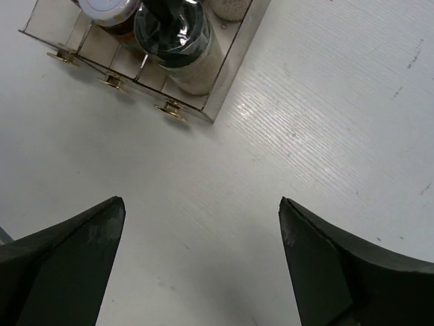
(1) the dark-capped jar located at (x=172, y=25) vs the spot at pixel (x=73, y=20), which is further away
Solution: spot at pixel (x=73, y=20)
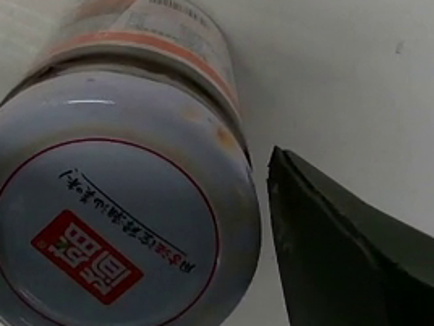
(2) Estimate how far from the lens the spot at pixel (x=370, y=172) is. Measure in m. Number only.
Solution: 0.227
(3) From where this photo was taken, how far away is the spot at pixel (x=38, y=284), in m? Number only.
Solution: 0.126
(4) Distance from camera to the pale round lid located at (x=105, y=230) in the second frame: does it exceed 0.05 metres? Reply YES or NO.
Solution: YES
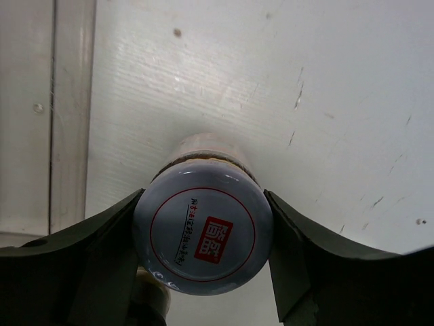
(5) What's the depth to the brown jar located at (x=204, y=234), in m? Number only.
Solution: 0.110
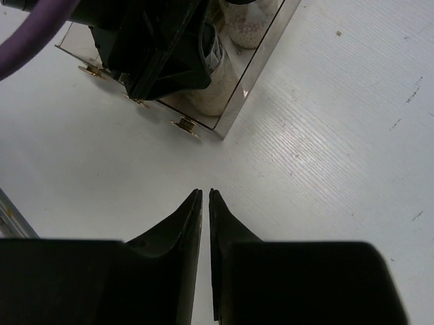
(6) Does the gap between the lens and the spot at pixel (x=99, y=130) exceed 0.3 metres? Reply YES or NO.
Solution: YES
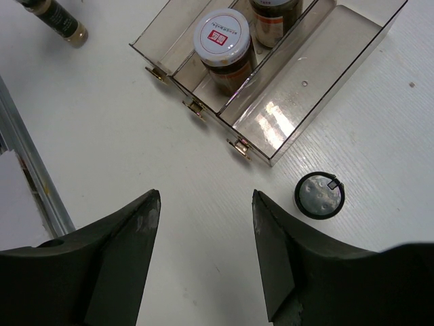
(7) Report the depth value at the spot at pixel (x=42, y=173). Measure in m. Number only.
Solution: 0.434
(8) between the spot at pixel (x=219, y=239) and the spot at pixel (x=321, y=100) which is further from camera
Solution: spot at pixel (x=219, y=239)
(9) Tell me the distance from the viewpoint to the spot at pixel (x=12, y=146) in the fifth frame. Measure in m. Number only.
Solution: 0.458
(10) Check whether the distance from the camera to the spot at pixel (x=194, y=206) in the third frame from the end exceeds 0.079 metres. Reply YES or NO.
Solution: YES
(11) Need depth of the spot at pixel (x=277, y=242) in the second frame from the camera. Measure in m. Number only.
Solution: 0.151
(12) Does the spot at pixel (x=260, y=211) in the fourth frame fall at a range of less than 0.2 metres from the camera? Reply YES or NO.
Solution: NO
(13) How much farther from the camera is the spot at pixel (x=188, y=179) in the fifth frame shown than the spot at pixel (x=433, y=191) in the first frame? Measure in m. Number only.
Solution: 0.072
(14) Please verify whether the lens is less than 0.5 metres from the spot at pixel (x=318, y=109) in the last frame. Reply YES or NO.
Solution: YES
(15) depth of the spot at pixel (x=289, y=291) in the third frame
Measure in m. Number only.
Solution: 0.094
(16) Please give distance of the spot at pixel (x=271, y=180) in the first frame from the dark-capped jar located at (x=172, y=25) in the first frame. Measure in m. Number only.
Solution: 0.186
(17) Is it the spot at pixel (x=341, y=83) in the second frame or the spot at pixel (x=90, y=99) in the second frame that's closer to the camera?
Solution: spot at pixel (x=90, y=99) in the second frame
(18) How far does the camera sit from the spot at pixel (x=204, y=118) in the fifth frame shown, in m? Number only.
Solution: 0.374
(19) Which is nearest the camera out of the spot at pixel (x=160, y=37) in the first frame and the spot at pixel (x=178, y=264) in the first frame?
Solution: spot at pixel (x=160, y=37) in the first frame
